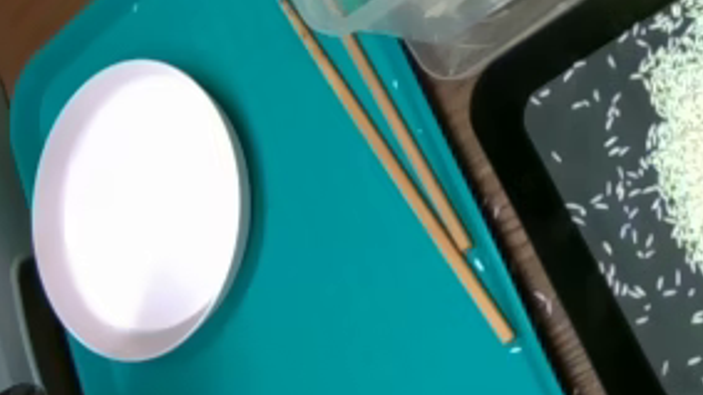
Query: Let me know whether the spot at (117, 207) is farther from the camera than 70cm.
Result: no
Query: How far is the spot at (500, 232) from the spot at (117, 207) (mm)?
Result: ~271mm
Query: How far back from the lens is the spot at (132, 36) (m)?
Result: ~0.552m
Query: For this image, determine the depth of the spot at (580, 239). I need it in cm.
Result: ~37.5cm
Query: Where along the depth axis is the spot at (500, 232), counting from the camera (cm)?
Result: ~40.0cm
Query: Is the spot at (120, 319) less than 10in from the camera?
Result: no
